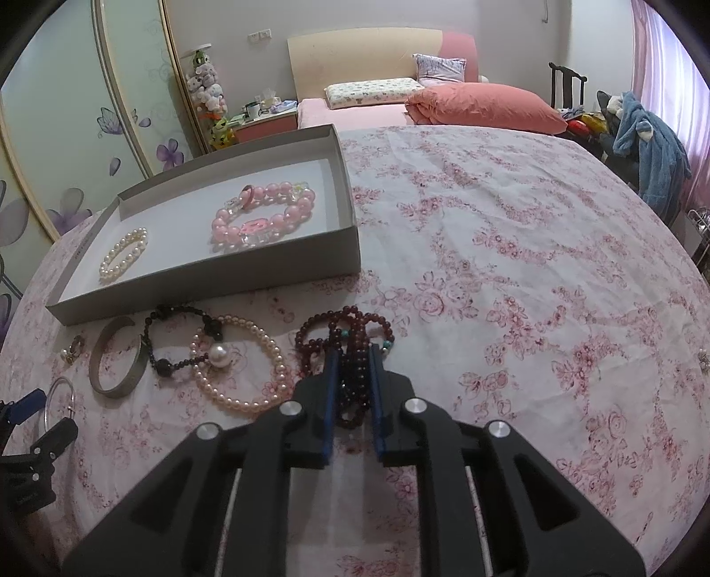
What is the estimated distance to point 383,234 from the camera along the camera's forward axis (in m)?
0.189

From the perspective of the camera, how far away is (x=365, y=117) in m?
1.268

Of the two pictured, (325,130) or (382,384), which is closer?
(382,384)

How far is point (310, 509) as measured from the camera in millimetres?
87

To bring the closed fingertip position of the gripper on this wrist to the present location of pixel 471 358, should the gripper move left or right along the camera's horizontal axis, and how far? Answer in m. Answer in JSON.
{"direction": "right", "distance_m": 0.057}

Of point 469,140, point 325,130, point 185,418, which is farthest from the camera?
point 469,140

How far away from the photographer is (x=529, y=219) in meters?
0.187

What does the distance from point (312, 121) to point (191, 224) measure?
1418mm

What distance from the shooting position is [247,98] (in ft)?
5.413

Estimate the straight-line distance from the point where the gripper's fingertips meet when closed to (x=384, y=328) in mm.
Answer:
24

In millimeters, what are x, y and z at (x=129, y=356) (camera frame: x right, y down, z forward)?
(-160, 47, 141)

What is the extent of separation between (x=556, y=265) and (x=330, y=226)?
0.169 m

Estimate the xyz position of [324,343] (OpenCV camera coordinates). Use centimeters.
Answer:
(-1.5, 2.7, 13.6)

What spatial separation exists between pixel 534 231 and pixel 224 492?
0.241 metres

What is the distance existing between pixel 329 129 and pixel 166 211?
0.708ft

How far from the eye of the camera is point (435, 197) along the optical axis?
0.211 m

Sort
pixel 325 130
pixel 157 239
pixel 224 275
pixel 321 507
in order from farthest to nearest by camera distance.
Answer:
1. pixel 325 130
2. pixel 157 239
3. pixel 224 275
4. pixel 321 507

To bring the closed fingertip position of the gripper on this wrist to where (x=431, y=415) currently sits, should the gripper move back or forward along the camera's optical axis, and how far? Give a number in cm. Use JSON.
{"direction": "back", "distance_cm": 5.7}

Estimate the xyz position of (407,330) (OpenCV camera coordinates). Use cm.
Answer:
(2.8, 2.1, 13.9)

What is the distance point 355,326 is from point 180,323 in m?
0.118

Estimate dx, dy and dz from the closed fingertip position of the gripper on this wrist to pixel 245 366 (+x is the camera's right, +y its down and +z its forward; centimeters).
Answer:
(-5.9, 0.4, 0.5)

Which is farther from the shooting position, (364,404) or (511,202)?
(511,202)

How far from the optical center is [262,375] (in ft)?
0.426

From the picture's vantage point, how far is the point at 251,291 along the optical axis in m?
0.166

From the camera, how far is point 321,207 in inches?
8.47

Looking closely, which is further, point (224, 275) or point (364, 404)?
point (224, 275)

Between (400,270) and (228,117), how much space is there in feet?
7.305
